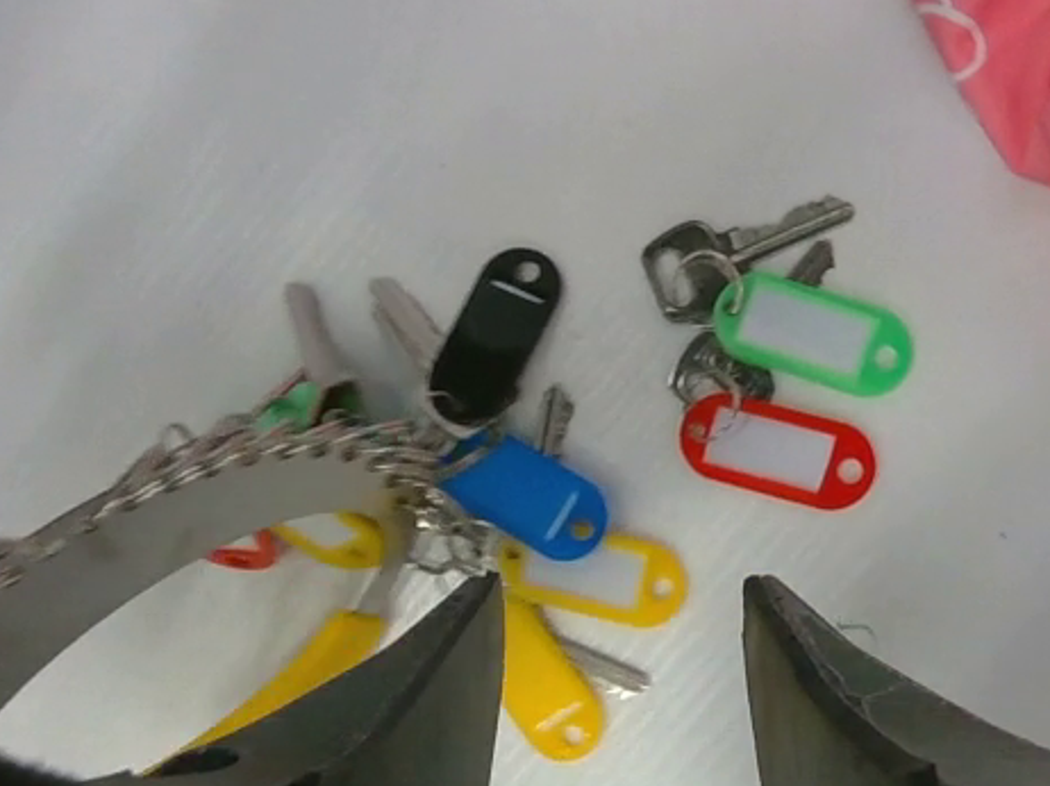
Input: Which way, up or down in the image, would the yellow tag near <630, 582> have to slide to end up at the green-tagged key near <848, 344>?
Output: up
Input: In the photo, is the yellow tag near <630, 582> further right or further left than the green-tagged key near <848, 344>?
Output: left
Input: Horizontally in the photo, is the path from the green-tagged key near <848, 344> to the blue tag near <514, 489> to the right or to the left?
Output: left
